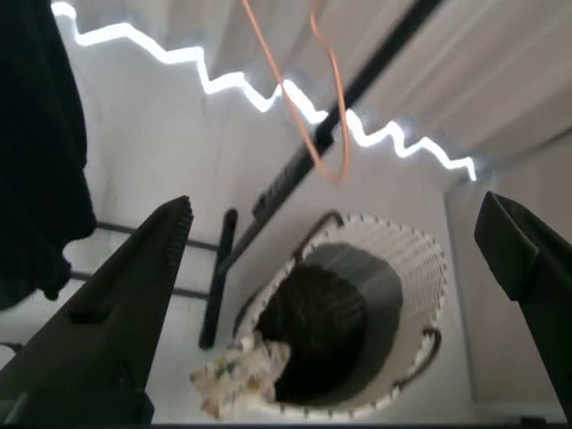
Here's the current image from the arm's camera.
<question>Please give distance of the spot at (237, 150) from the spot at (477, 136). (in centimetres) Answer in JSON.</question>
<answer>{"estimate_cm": 91}</answer>
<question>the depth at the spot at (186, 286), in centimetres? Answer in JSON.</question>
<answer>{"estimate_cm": 107}</answer>
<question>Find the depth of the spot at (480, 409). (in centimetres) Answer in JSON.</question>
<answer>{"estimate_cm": 123}</answer>
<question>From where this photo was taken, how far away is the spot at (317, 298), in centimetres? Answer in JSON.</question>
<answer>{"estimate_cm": 114}</answer>
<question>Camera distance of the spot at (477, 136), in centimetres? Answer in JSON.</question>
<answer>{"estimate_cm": 144}</answer>
